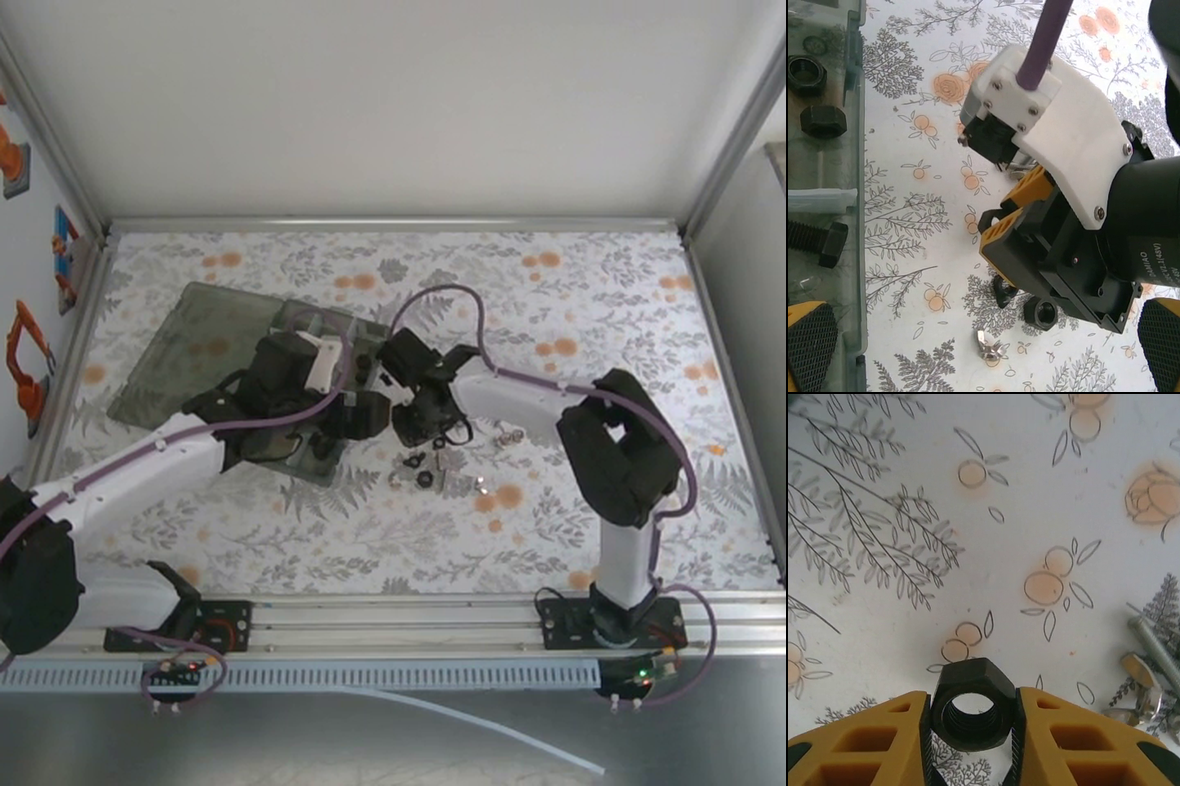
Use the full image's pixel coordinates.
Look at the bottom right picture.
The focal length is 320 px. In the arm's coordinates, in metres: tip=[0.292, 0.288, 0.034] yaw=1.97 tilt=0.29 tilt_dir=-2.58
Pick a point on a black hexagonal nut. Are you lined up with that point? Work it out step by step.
Black hexagonal nut: at (971, 678)
Where the gripper would land: (973, 700)
Gap right in the image ~ 0.001 m
Gap up in the image ~ 0.012 m
Image right, in the arm's axes = (cos(yaw), sin(yaw)) = (cos(1.97), sin(1.97)) = (-0.389, 0.921)
Image up, in the arm's axes = (-sin(yaw), cos(yaw)) = (-0.921, -0.389)
Move = gap right * image right + gap up * image up = 0.001 * (-0.389, 0.921) + 0.012 * (-0.921, -0.389) = (-0.011, -0.004) m
Goal = tip + move = (0.292, 0.288) + (-0.011, -0.004) = (0.281, 0.284) m
Length of the move = sqrt((-0.011)**2 + (-0.004)**2) = 0.012 m
Lined up (within 0.02 m)? 0.012 < 0.02, so yes
